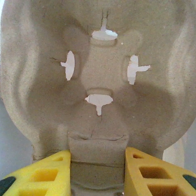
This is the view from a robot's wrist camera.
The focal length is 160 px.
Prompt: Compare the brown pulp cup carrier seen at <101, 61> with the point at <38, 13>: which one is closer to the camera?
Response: The point at <38, 13>

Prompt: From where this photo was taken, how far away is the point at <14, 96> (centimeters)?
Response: 8.3 centimeters

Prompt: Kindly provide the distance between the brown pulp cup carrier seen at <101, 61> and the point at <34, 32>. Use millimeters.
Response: 51 millimeters

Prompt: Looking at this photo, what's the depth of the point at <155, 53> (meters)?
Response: 0.097 meters

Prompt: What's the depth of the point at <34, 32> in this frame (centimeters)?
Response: 8.4 centimeters

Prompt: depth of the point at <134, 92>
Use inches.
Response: 4.6 inches

